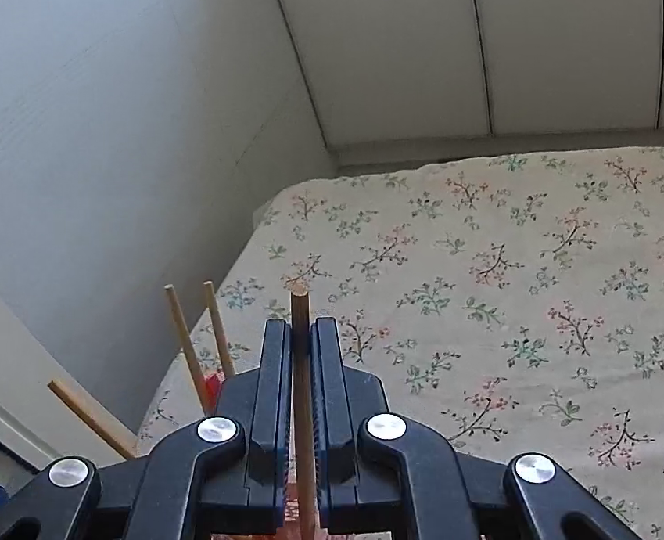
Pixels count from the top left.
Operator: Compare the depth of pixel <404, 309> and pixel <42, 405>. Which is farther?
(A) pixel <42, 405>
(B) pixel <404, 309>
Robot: (B) pixel <404, 309>
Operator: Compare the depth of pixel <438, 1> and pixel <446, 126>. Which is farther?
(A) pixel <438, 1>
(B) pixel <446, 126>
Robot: (B) pixel <446, 126>
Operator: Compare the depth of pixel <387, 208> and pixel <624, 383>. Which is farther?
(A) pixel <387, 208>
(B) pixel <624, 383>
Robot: (A) pixel <387, 208>
